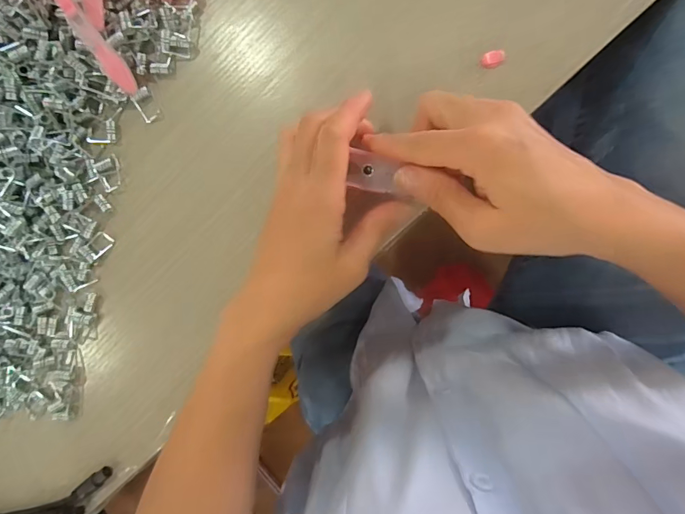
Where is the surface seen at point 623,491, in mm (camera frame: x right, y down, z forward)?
(122, 102, 183)

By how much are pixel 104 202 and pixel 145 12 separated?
0.14 metres

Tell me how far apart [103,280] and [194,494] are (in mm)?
164

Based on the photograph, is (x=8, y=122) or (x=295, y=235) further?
(x=8, y=122)

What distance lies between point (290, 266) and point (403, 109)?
0.13 meters

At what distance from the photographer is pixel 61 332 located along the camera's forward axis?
1.009 feet

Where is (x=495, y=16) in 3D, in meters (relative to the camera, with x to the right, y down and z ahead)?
(0.097, -0.153, 0.259)

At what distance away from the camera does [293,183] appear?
0.23 metres

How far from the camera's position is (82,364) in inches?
12.13

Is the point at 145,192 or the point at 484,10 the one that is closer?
the point at 484,10

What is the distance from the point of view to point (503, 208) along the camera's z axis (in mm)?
198

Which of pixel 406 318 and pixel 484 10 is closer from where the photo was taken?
pixel 484 10

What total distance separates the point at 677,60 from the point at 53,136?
0.42m

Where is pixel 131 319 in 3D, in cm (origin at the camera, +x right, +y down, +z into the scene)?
(-15.7, 4.6, 30.5)

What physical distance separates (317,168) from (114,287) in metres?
0.19

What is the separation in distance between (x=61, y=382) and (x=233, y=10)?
0.969 feet

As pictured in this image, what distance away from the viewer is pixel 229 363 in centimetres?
23.4

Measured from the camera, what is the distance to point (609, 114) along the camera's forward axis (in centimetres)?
30.1

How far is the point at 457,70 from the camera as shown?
0.869 feet

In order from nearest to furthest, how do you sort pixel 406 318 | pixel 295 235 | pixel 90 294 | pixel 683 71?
pixel 295 235 < pixel 683 71 < pixel 90 294 < pixel 406 318

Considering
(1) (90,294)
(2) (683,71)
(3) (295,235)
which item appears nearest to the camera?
(3) (295,235)

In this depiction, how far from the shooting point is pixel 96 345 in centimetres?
30.7

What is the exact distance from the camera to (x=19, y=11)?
264mm
